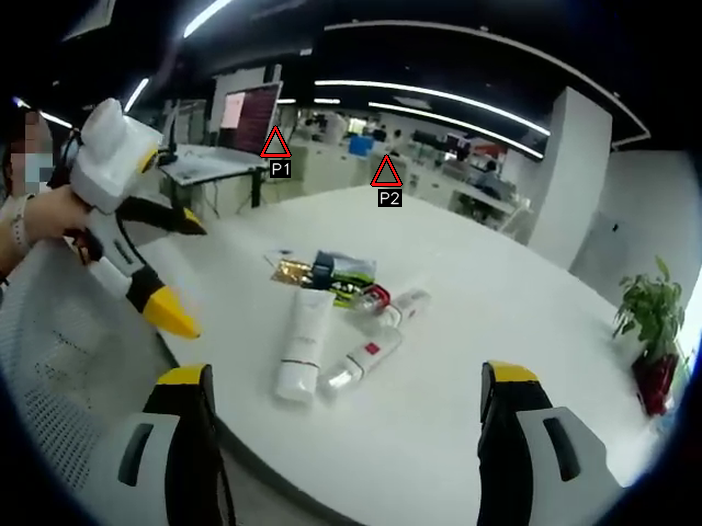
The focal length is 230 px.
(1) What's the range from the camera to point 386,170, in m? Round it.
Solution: roughly 2.1 m
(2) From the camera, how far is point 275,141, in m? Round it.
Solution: roughly 3.2 m
